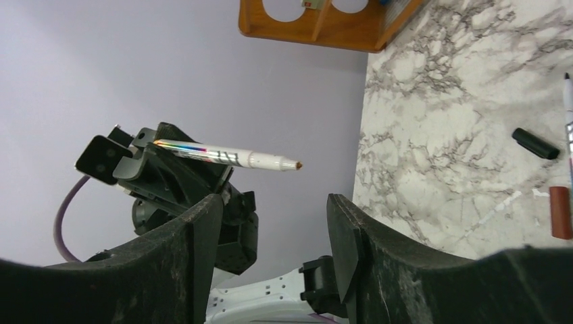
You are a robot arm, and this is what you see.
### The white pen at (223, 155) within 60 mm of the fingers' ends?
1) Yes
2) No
1

